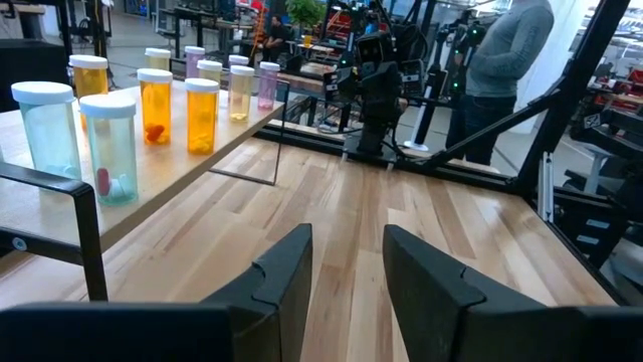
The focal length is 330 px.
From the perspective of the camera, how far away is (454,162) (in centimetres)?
79.4

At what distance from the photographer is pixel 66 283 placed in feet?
1.014

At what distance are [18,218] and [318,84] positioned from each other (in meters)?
1.597

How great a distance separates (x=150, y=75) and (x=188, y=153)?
0.066 metres

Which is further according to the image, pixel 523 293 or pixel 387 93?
pixel 387 93

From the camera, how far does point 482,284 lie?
0.067 m

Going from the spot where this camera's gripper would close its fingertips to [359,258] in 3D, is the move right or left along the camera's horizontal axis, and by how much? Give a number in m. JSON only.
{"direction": "right", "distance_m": 0.036}

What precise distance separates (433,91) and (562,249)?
0.357m

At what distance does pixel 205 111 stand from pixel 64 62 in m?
3.415

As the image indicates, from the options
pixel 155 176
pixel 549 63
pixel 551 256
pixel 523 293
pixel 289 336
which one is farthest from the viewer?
pixel 549 63

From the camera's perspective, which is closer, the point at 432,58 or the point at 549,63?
the point at 432,58

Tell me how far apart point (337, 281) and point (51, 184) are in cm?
29.8

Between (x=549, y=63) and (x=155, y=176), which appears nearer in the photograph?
(x=155, y=176)

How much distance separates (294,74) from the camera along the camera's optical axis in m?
1.786

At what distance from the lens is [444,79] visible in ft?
2.103

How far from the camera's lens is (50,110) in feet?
0.568

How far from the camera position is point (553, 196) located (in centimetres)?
65.6

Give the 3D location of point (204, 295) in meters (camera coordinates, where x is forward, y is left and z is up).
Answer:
(0.328, 0.121, -0.113)

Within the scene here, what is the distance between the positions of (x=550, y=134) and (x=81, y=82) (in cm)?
76.4

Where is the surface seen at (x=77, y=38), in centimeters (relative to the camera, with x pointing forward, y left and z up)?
(378.9, 289.3, 170.5)

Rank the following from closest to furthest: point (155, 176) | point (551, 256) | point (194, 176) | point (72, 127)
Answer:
1. point (72, 127)
2. point (155, 176)
3. point (194, 176)
4. point (551, 256)

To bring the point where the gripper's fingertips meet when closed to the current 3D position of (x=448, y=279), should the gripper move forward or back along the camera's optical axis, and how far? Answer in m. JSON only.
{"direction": "back", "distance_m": 0.041}

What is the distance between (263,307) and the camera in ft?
0.183

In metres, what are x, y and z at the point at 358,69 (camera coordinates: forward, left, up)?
(0.631, -0.067, 0.220)

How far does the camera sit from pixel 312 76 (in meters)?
1.807

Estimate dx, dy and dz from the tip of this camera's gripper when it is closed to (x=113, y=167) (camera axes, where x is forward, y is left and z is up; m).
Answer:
(0.076, 0.131, 0.028)

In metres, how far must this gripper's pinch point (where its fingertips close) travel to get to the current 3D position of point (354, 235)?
0.367
